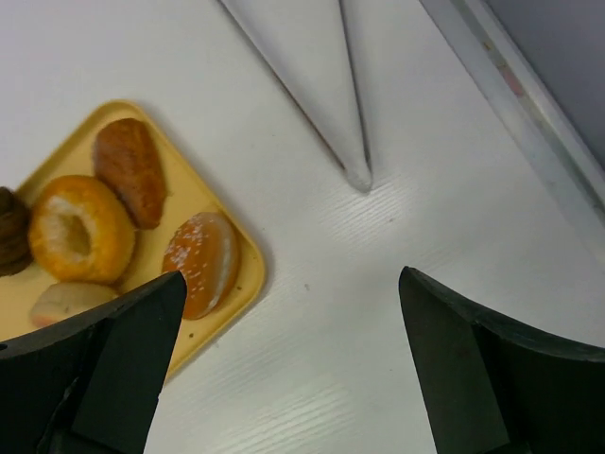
If you had to nudge the sugared bun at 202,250 out of the gripper's reach, which direction, left or right, in the camera frame would you nudge it?
=> left
Were the sugared bun dragged directly toward the gripper, would it drift right or left in this view?
=> right
If air were blown at the yellow tray at 190,198 from the photo's middle outward, which way would the yellow tray at 190,198 be pushed, left or right?
=> left
